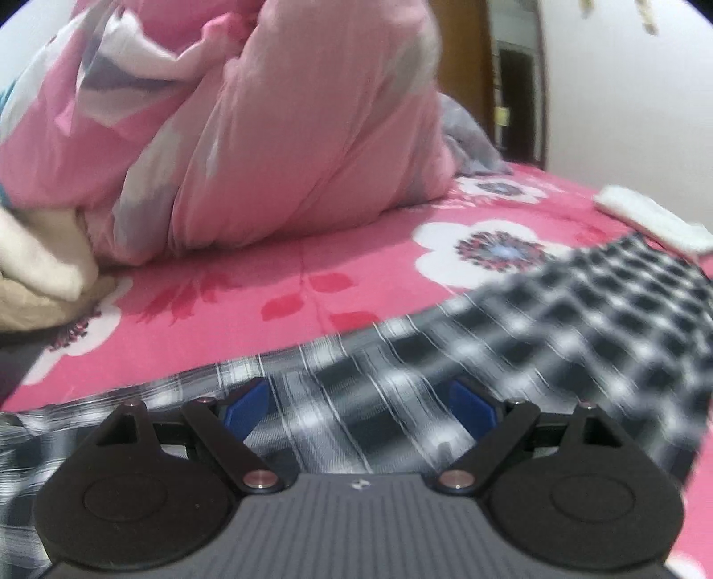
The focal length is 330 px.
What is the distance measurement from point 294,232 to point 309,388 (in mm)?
295

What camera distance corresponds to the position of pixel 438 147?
0.53 metres

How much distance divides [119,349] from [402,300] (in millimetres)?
298

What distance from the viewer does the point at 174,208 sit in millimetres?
337

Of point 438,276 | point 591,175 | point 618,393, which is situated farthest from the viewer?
point 591,175

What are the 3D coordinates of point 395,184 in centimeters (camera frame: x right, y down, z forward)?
(5.6, -17.9, 47.4)

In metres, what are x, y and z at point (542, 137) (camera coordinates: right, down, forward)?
(1.246, -1.128, 1.785)

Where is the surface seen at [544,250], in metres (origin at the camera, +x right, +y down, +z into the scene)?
(0.254, -0.074, 0.399)

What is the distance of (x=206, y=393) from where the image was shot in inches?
8.13

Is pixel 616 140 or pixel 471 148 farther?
pixel 616 140

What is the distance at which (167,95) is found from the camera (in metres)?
0.27

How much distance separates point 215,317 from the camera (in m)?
0.32

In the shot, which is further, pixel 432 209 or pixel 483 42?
pixel 483 42

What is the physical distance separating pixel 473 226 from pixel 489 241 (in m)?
0.06

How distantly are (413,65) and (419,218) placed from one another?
24.3 centimetres

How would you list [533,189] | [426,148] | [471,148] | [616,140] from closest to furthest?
[426,148] → [533,189] → [471,148] → [616,140]

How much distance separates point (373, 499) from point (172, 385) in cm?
20.8

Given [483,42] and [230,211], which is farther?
[483,42]

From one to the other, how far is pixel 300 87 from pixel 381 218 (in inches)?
10.52

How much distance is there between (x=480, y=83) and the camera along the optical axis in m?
2.29

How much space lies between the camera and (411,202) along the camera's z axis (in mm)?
558

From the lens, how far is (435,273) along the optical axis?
0.36m

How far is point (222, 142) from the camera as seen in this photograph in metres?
0.29
